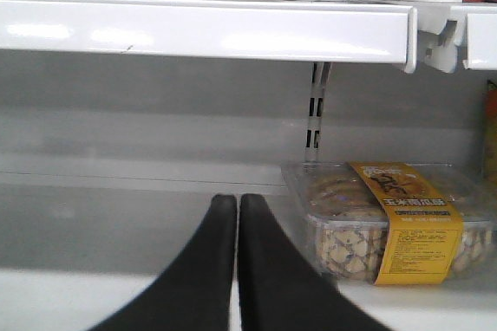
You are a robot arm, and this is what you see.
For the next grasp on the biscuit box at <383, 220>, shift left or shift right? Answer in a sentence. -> Relative to the end effector, the biscuit box at <383, 220> falls on the right.
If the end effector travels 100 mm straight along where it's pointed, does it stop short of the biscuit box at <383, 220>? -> Yes
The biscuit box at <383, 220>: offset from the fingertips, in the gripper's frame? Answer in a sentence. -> The fingertips will meet the biscuit box at <383, 220> after a gripper-frame move of 140 mm to the right, 168 mm down and 245 mm forward.
